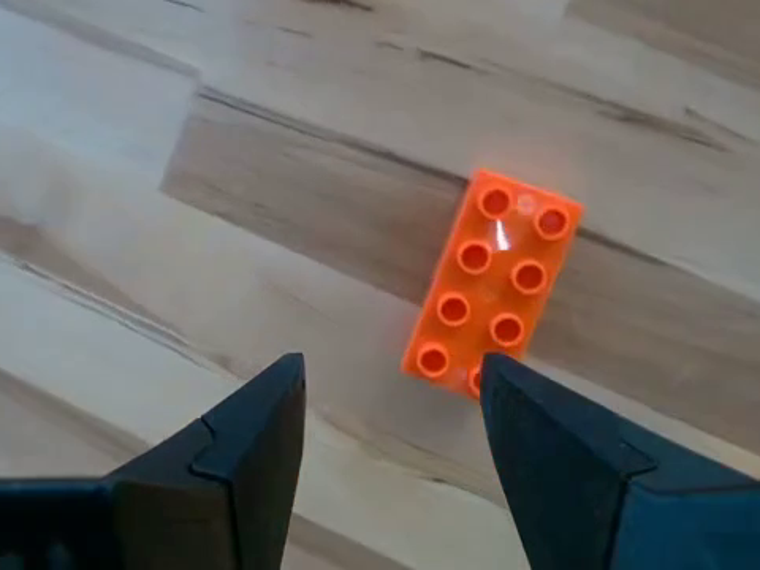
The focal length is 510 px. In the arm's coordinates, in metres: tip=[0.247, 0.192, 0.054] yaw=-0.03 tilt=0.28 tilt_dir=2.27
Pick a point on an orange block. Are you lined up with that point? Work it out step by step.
Orange block: at (493, 285)
Going straight down, the gripper lands at: (413, 328)
Offset right in the picture ~ 0.022 m
Offset up in the picture ~ 0.013 m
Picture right, in the arm's axes = (cos(yaw), sin(yaw)) = (cos(-0.03), sin(-0.03)) = (1.000, -0.030)
Picture up, in the arm's axes = (-sin(yaw), cos(yaw)) = (0.030, 1.000)
Move = offset right * picture right + offset up * picture up = 0.022 * (1.000, -0.030) + 0.013 * (0.030, 1.000) = (0.022, 0.012) m
Target = tip + move = (0.247, 0.192) + (0.022, 0.012) = (0.269, 0.204) m
Length of the move = sqrt(0.022**2 + 0.012**2) = 0.025 m
Lined up (within 0.02 m)? 0.025 >= 0.02, so no
